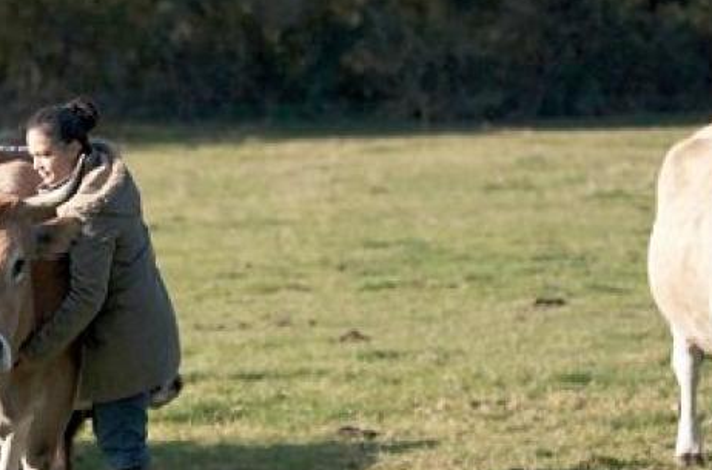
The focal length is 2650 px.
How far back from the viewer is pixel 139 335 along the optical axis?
10.2 metres

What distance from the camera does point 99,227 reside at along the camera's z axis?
10.1 metres

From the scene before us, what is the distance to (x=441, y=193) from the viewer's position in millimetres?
27059

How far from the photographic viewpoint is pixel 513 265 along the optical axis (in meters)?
21.0

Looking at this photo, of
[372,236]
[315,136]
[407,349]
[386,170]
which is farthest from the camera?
[315,136]

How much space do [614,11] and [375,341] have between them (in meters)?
25.6

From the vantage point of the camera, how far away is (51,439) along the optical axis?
33.2ft

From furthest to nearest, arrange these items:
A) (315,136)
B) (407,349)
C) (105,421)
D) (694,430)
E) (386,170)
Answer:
(315,136)
(386,170)
(407,349)
(694,430)
(105,421)

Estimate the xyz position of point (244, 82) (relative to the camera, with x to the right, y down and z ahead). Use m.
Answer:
(-1.79, -2.45, 42.46)

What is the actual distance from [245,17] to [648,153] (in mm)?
12460

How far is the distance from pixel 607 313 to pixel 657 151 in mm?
13286

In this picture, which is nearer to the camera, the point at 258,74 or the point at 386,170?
the point at 386,170

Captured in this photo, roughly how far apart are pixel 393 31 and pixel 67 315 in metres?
32.8

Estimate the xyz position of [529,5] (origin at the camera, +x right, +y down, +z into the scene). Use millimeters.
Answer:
(2724, -3618, 42073)

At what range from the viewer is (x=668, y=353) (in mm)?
16416

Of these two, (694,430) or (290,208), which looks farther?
(290,208)

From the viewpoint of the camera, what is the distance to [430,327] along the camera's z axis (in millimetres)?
17838

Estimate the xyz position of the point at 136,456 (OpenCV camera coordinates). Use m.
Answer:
(-0.83, 0.85, 10.04)

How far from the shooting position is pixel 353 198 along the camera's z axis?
26808 mm

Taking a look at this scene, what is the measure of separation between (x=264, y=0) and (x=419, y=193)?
1557 cm

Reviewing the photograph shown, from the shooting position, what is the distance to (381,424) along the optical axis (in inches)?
543

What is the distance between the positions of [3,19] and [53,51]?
1118mm

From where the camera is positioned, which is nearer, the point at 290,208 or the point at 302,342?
the point at 302,342
